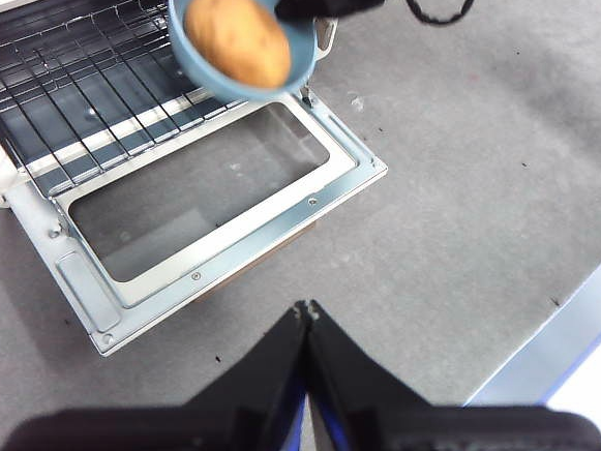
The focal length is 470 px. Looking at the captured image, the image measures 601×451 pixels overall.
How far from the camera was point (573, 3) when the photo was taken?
2.275ft

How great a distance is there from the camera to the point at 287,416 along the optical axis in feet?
0.301

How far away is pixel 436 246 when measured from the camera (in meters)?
0.466

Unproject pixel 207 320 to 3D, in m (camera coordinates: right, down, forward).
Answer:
(-0.079, 0.081, 0.403)

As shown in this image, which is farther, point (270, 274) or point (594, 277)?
point (594, 277)

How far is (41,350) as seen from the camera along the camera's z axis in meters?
0.375

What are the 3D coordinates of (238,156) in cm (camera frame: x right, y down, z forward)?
(-6.4, -7.2, 48.8)

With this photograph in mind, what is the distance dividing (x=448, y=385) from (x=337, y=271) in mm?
136

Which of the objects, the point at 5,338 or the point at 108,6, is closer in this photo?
the point at 5,338

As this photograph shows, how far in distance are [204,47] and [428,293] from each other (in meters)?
0.290

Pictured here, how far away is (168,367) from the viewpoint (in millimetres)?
381

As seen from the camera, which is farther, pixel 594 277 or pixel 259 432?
pixel 594 277

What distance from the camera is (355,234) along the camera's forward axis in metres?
0.461

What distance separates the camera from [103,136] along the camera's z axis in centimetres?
41.7

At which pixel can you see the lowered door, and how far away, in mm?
(205, 205), 455 mm

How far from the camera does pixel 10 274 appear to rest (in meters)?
0.400

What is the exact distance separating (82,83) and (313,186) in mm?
245

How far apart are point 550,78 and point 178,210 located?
0.501 metres
